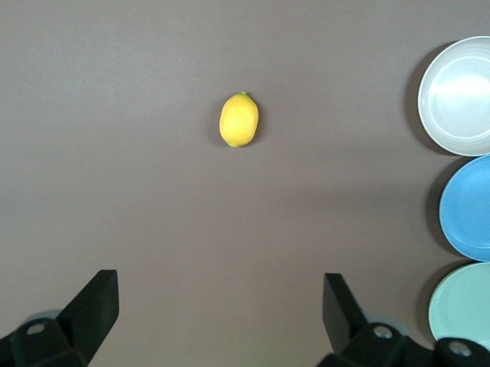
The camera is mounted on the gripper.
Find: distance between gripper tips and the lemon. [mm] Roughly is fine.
414 mm
